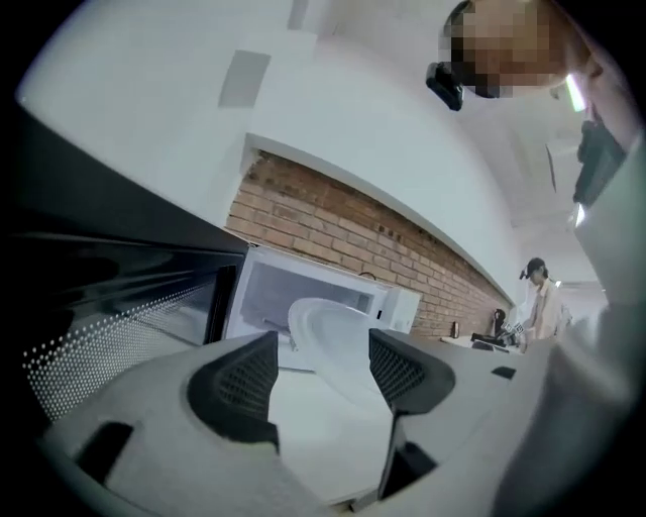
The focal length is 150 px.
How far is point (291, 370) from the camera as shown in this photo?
11.94 inches

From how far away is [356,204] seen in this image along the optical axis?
2.436 feet

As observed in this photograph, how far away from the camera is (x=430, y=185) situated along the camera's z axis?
701mm

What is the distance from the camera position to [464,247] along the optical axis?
84.4 cm

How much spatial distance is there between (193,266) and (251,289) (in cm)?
44.6

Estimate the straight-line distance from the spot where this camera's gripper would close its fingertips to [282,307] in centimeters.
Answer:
48.2

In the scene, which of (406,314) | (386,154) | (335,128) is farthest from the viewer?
(386,154)

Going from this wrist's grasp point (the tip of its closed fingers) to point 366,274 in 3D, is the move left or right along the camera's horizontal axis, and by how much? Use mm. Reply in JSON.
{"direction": "right", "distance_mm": 213}

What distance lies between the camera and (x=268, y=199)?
0.614 meters

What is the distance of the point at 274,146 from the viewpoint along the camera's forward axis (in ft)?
1.702

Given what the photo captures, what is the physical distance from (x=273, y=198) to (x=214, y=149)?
29.8 cm

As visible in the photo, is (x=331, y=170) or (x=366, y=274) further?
(x=366, y=274)

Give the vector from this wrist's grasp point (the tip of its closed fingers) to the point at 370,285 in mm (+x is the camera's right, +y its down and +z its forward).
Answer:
(101, 11, 228)

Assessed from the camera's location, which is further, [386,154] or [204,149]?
[386,154]

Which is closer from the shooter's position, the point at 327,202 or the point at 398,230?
the point at 327,202

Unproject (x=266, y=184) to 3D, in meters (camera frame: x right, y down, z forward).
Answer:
(-0.247, -0.320, 0.610)

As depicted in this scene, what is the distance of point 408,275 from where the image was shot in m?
0.846

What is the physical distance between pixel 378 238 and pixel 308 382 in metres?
0.702

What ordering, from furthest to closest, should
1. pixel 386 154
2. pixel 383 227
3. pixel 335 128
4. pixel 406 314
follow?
pixel 383 227 → pixel 386 154 → pixel 335 128 → pixel 406 314

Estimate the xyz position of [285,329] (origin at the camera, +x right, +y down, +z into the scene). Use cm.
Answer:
(-11.1, 21.2, 41.3)

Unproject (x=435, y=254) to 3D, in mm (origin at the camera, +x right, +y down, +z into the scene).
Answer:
(793, -15, 938)

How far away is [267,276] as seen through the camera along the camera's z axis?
527 millimetres

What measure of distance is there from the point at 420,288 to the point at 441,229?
0.390 meters

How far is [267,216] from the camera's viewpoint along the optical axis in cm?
61.2

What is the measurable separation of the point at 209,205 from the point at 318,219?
438 millimetres

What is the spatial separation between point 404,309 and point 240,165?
0.754 m

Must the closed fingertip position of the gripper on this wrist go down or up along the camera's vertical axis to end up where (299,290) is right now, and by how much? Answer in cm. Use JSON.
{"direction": "down", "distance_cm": 7.2}
